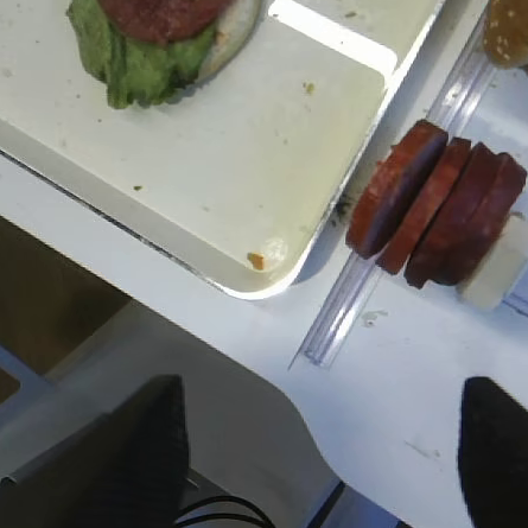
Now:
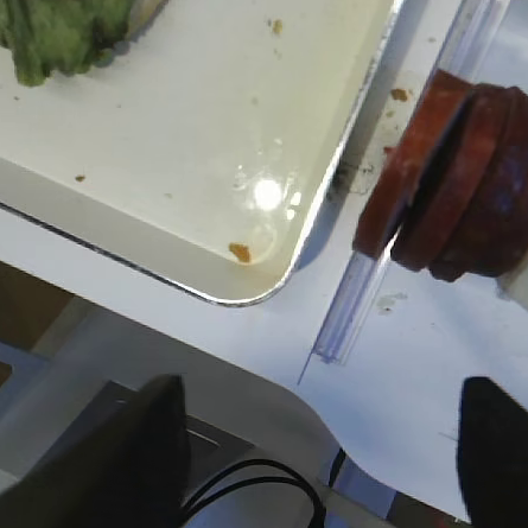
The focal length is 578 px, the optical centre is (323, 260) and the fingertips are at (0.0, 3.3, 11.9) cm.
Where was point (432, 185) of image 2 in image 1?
[409, 200]
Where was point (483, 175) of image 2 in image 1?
[447, 194]
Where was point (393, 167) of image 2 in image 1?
[381, 174]
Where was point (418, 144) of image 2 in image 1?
[401, 159]
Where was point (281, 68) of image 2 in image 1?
[309, 121]
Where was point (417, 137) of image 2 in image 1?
[401, 154]
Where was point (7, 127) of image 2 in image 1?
[87, 141]
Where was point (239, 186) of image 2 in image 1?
[262, 208]
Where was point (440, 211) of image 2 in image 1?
[414, 217]
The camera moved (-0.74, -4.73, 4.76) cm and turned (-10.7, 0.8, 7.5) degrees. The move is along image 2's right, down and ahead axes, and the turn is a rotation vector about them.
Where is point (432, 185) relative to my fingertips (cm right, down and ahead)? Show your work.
In image 1: (409, 200)
Lens distortion: small
With the camera's turn undone = (409, 200) rotated by (10.7, -0.8, -7.5) degrees = (388, 77)
Parallax in y = 77 − 185 = -108 px
Pixels from centre = 77 − 260 = -183 px
Depth = (focal length × move down − pixels from centre × move ahead) / parallax = (578 × (-4.73) − (-183) × 4.76) / (-108) = (-2733.94 − (-871.08)) / (-108) = -1862.86 / (-108) = 17.2 cm
Right of the camera = (x − centre x) × depth / focal length = (432 − 323) × 17.2 / 578 = 3.2 cm
Down from the camera = (y − centre y) × depth / focal length = (185 − 260) × 17.2 / 578 = -2.2 cm
From the fingertips = (right, down, depth) − fingertips = (3.2, -2.2, 17.2) − (0.0, 3.3, 11.9) = (3.2, -5.5, 5.3) cm
Would closing now pinch that exact spot? no
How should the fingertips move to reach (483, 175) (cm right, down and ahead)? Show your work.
In image 1: (447, 194)
Lens distortion: small
With the camera's turn undone = (447, 194) rotated by (10.7, -0.8, -7.5) degrees = (426, 66)
Parallax in y = 66 − 175 = -109 px
Pixels from centre = 66 − 260 = -194 px
Depth = (focal length × move down − pixels from centre × move ahead) / parallax = (578 × (-4.73) − (-194) × 4.76) / (-109) = (-2733.94 − (-923.44)) / (-109) = -1810.5 / (-109) = 16.6 cm
Right of the camera = (x − centre x) × depth / focal length = (483 − 323) × 16.6 / 578 = 4.6 cm
Down from the camera = (y − centre y) × depth / focal length = (175 − 260) × 16.6 / 578 = -2.4 cm
From the fingertips = (right, down, depth) − fingertips = (4.6, -2.4, 16.6) − (0.0, 3.3, 11.9) = (4.6, -5.7, 4.7) cm
Would closing now pinch that exact spot? no
